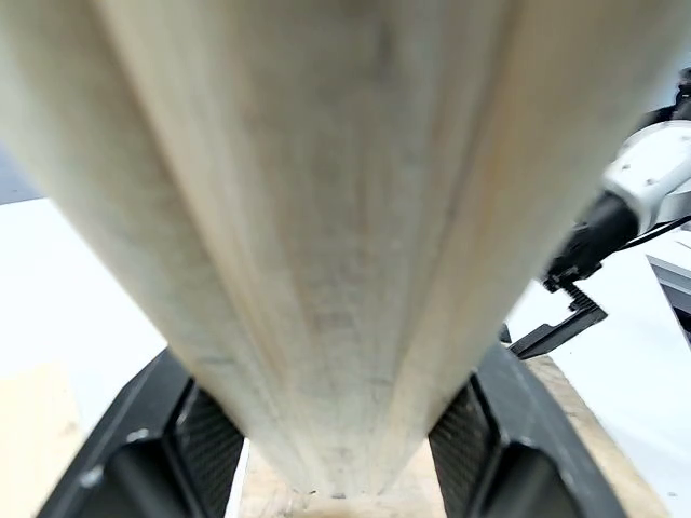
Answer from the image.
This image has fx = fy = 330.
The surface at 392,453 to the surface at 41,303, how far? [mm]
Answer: About 302 millimeters.
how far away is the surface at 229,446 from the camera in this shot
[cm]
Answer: About 6.9 centimeters.
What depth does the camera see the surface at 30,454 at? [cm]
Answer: About 16.3 centimeters.
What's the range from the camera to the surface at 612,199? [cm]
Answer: About 22.7 centimeters.
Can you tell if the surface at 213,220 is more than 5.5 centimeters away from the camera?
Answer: No.
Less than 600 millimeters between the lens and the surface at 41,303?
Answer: Yes.
